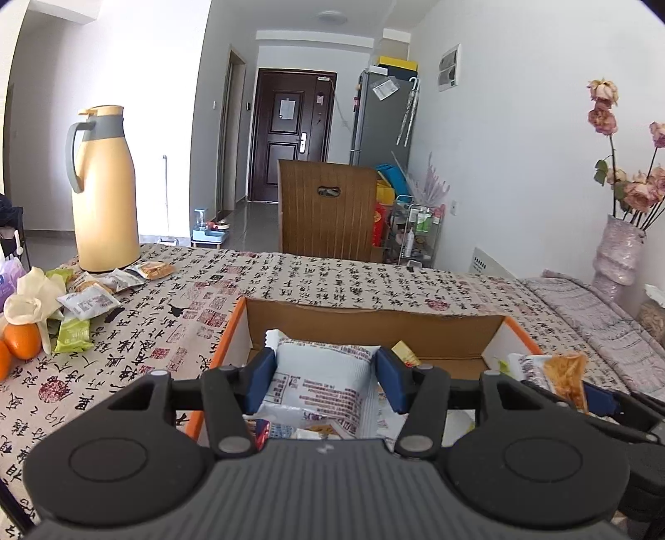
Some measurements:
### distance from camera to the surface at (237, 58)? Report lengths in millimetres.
About 2915 mm.

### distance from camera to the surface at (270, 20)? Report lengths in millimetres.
About 2979 mm.

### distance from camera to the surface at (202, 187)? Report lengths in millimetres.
About 2790 mm.

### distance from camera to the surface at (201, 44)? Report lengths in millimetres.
About 1909 mm.

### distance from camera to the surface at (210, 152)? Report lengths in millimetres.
About 2829 mm.

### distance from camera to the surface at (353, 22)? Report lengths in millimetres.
About 2912 mm.

